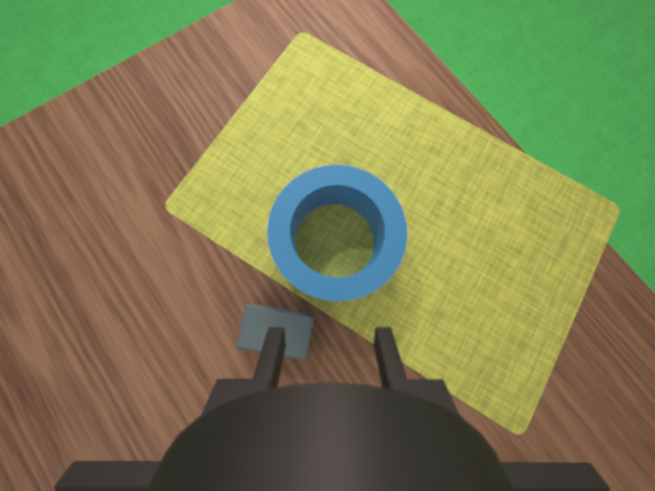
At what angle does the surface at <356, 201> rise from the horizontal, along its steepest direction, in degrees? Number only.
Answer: 90
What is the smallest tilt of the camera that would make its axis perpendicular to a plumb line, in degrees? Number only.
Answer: 79
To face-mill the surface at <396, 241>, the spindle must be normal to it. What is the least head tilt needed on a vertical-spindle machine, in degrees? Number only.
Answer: 0
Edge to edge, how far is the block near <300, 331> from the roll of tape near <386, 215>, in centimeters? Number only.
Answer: 1.6
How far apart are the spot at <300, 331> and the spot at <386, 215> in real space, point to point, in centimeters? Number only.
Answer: 11.9
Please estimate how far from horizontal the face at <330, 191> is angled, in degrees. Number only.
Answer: 90
